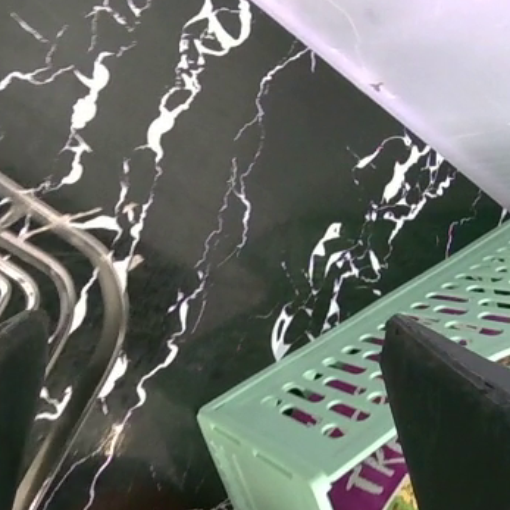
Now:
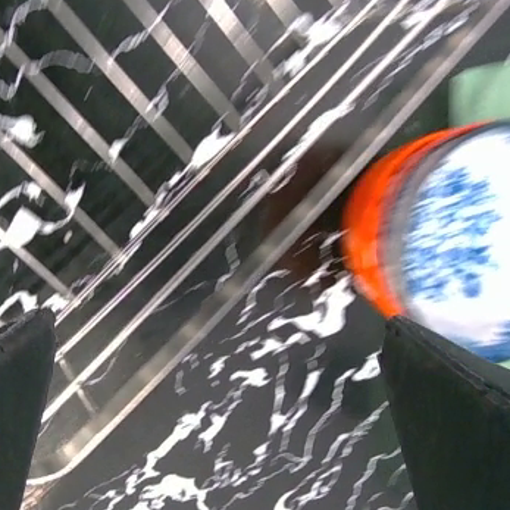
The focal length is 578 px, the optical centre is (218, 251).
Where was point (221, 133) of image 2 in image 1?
out of view
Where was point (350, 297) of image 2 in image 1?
out of view
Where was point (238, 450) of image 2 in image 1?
out of view
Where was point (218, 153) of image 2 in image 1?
out of view
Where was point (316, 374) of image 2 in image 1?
out of view
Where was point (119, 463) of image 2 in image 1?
out of view
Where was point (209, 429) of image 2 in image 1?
out of view
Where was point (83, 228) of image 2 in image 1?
out of view
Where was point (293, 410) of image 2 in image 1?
out of view
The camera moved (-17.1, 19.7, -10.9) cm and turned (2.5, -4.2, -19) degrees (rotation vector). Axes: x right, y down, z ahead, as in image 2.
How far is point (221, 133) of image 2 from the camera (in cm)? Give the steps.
In image 1: out of view, so can't triangulate
Estimated depth ≈ 31.8 cm
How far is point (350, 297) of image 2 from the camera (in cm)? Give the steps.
In image 1: out of view, so can't triangulate
Estimated depth ≈ 36.3 cm
